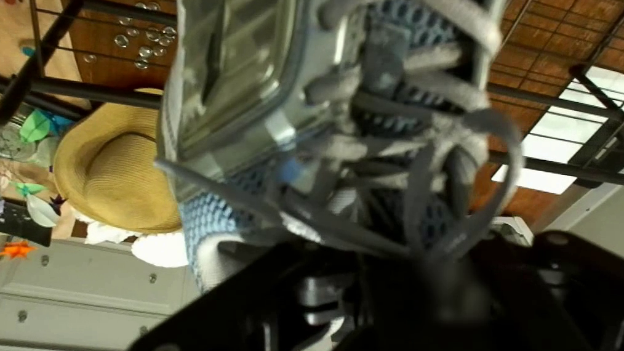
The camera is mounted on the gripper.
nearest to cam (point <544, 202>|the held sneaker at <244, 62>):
the held sneaker at <244, 62>
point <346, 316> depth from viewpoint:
13 cm
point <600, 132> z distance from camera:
91 cm
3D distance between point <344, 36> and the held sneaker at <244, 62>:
3 cm
